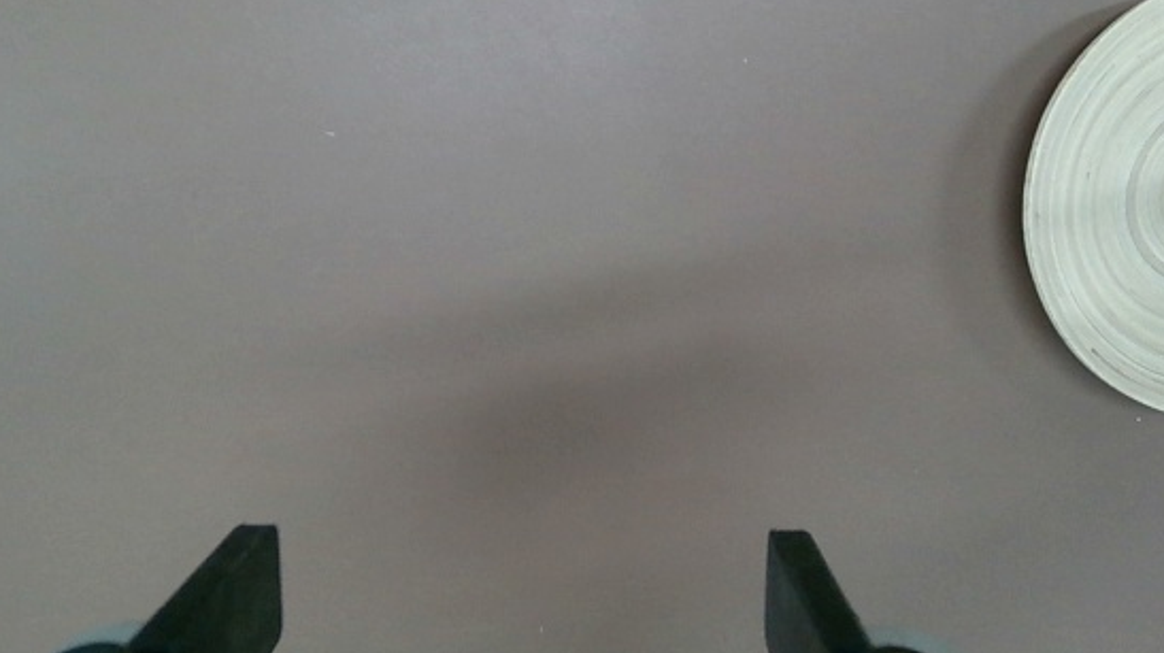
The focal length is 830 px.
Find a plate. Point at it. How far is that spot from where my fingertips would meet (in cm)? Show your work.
Where the fingertips would meet: at (527, 546), depth ≈ 16.4 cm
Plate: at (1137, 209), depth ≈ 55.3 cm
Forward = object depth - fingertip depth = 55.3 - 16.4 = 38.9 cm
Right of the fingertips ≈ 38.8 cm
Down from the fingertips ≈ -7.9 cm
Total distance = sqrt(forward^2 + right^2 + down^2) = sqrt(38.9^2 + 38.8^2 + (-7.9)^2) = 55.5 cm
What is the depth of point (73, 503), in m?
0.580
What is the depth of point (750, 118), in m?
0.551
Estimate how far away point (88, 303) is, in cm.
56.2
